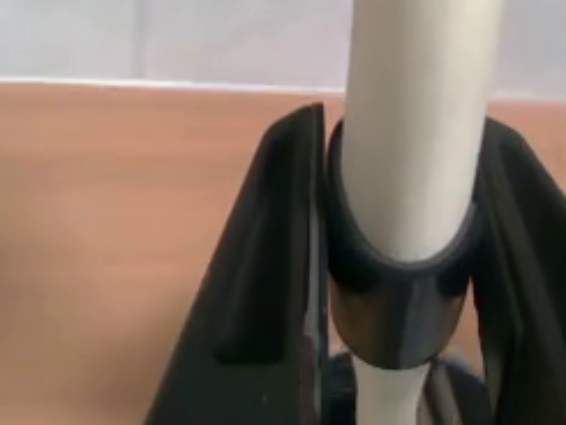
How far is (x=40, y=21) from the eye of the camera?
0.729 meters

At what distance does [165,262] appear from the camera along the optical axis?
636 mm

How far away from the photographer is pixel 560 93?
0.853m

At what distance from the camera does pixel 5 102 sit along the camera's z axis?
729 mm

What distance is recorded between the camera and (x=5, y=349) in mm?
560

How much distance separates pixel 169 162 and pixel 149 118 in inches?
2.45

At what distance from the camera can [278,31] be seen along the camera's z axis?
75.3 cm

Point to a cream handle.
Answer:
(433, 1)

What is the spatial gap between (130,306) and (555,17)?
1.706 ft

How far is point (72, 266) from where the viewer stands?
0.619 metres

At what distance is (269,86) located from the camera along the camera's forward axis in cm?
80.3

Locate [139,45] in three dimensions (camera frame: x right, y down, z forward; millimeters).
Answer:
(-141, -168, 756)

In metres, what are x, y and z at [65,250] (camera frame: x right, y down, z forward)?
(-0.174, 0.030, 0.628)
